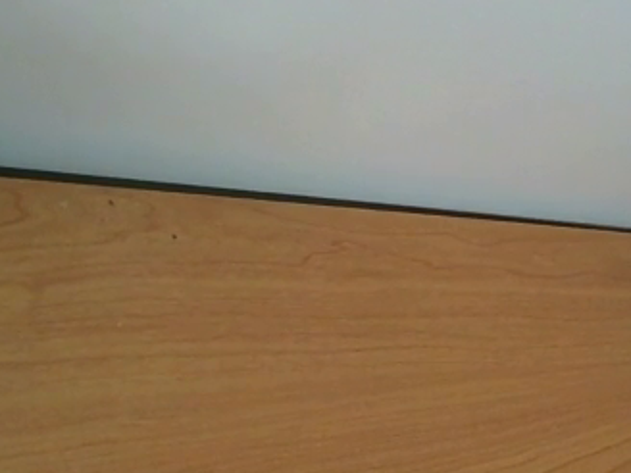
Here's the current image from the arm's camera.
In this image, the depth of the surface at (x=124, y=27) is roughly thirty-four centimetres.
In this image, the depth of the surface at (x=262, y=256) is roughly forty-two centimetres.
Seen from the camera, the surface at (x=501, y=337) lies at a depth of forty-four centimetres.
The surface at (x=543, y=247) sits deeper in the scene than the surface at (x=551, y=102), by eight centimetres.
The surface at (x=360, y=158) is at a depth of forty-four centimetres.
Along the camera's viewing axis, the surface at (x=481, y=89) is forty-one centimetres out.
